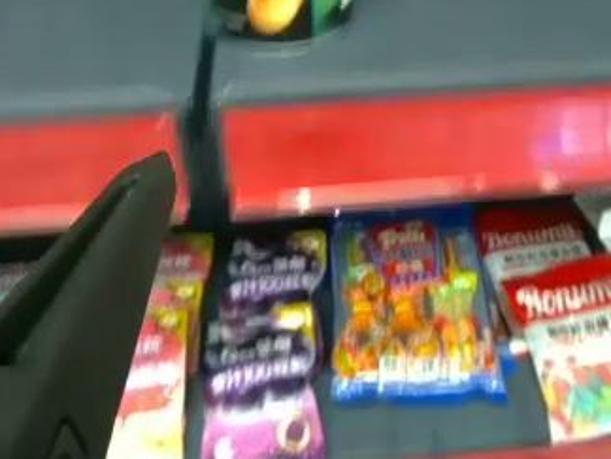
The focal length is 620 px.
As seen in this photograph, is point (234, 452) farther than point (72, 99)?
Yes

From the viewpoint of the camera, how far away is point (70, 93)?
0.798 feet

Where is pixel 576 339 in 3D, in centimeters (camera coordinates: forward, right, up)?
(55.9, 25.4, -10.3)

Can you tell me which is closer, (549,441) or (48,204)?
(48,204)

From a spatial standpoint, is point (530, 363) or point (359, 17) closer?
point (359, 17)

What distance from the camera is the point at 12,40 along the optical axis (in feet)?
0.894

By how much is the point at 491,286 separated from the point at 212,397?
0.295 m

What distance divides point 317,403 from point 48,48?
402mm

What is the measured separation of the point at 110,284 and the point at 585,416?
0.549 m

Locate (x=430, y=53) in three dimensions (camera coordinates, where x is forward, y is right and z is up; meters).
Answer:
(0.242, 0.051, 0.070)

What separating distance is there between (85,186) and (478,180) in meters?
0.153

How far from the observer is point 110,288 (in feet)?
0.323

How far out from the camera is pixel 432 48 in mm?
245

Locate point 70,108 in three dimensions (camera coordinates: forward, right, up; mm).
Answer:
(240, -87, 46)

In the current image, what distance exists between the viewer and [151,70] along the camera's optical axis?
0.820 ft

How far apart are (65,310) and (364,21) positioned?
20.7cm

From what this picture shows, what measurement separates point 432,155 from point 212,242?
0.478 meters

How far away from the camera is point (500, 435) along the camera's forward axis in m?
0.543

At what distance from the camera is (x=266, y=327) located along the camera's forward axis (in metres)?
0.614

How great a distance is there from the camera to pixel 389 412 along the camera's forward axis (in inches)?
22.06

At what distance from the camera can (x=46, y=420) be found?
0.078 metres
